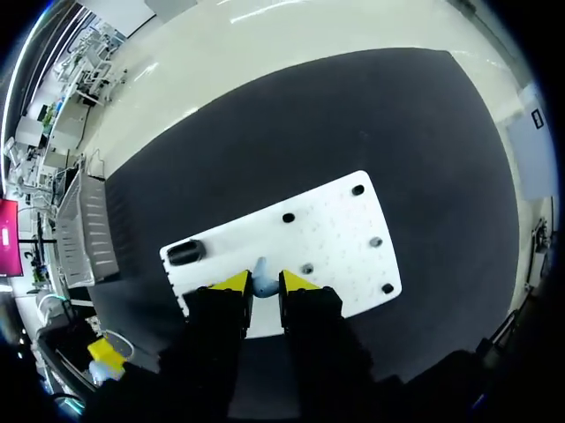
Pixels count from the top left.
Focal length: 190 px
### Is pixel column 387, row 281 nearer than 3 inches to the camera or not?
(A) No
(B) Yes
(A)

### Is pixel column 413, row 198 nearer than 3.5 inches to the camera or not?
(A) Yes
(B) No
(B)

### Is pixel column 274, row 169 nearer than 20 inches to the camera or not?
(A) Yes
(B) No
(A)

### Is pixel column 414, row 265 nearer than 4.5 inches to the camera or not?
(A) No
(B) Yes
(A)

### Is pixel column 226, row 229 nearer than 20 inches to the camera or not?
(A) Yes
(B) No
(A)

